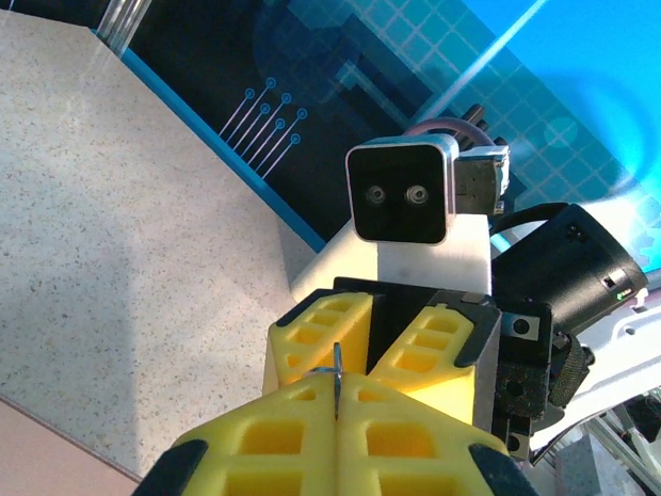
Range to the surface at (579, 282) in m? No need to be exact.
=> 0.21m
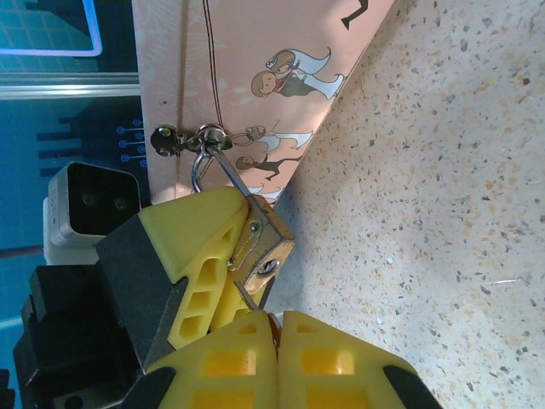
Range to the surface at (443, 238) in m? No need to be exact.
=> 0.14m
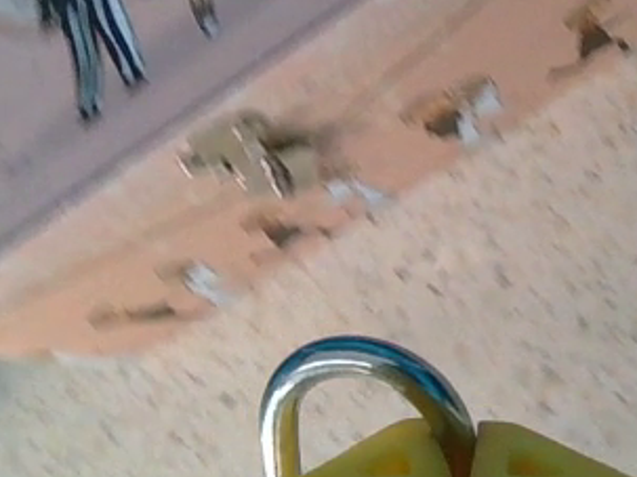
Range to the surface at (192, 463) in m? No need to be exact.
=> 0.27m
